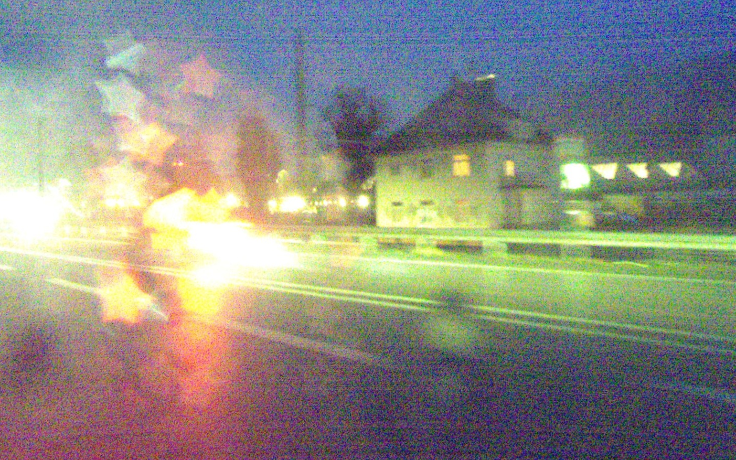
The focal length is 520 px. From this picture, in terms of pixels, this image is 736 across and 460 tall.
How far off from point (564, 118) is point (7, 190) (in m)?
87.7

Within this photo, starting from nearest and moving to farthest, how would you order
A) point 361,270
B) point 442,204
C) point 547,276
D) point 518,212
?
1. point 547,276
2. point 361,270
3. point 518,212
4. point 442,204

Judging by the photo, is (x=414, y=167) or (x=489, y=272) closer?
(x=489, y=272)

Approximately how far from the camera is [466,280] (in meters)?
10.1

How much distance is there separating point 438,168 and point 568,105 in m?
31.5

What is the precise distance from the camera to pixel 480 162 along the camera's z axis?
134 ft

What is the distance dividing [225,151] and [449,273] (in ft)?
208

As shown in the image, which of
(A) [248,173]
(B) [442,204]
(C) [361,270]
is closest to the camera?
(C) [361,270]

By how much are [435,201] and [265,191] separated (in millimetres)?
33876

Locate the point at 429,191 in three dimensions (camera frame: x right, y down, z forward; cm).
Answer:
(530, -322, 4444)

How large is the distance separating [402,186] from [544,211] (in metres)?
12.2

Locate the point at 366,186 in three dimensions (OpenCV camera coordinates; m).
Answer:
(-0.07, -5.62, 68.71)

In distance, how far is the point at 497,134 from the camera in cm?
4232

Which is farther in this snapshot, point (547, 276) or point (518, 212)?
point (518, 212)

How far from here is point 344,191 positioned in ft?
228

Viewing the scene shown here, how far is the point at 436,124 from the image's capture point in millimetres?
45462

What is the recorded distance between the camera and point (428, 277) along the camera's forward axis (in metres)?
10.7

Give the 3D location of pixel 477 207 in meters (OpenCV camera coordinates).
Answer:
(8.58, -1.76, 41.13)

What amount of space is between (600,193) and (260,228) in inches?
2775

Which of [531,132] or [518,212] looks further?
[531,132]

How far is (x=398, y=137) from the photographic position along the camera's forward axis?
48.2 metres

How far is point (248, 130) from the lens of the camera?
224ft

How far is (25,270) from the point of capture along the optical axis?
13140 millimetres
